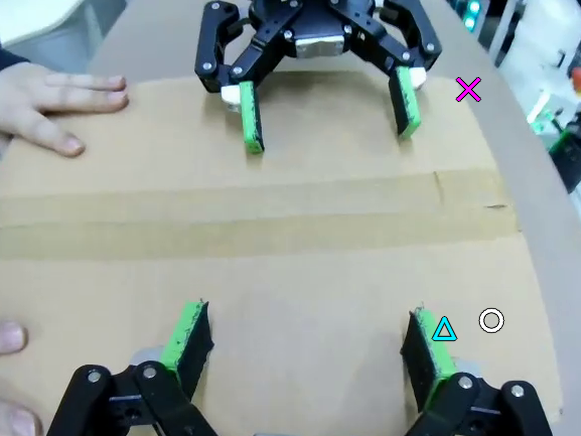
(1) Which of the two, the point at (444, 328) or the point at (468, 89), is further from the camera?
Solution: The point at (468, 89).
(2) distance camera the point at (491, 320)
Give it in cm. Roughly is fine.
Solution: Approx. 15 centimetres.
